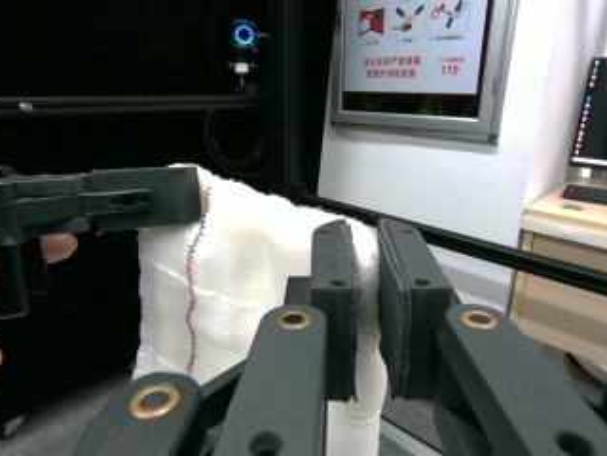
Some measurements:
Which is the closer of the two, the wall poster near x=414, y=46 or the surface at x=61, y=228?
the surface at x=61, y=228
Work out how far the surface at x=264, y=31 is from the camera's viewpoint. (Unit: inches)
51.7 in
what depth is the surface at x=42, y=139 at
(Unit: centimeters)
105.8 cm
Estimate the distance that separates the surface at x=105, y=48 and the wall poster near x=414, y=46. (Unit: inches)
34.3 in
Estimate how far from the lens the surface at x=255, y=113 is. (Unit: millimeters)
1424 mm
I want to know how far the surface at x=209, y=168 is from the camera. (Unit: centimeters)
139.4 cm
